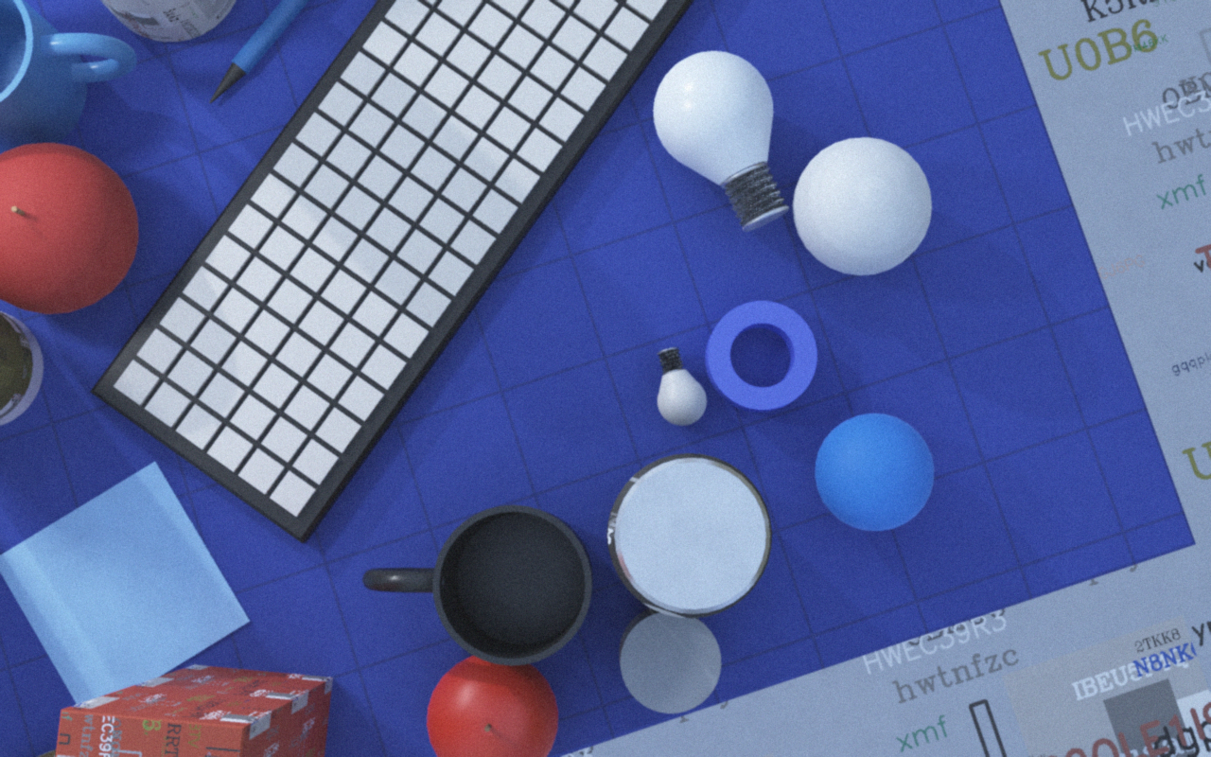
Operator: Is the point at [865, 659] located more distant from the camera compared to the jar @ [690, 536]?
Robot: yes
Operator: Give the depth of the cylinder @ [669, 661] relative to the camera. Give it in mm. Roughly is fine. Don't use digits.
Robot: seven hundred forty millimetres
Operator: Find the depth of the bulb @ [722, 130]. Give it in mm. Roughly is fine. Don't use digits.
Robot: seven hundred sixty-four millimetres
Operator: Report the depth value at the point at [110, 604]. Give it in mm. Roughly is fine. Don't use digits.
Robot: seven hundred ninety-four millimetres
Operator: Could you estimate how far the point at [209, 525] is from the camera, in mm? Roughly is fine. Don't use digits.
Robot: eight hundred millimetres
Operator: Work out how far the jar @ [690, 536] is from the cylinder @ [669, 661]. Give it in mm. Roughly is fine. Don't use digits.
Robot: ninety-eight millimetres
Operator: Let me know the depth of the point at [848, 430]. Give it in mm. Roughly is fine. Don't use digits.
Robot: seven hundred sixty-three millimetres
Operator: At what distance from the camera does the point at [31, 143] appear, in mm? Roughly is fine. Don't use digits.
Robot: eight hundred one millimetres
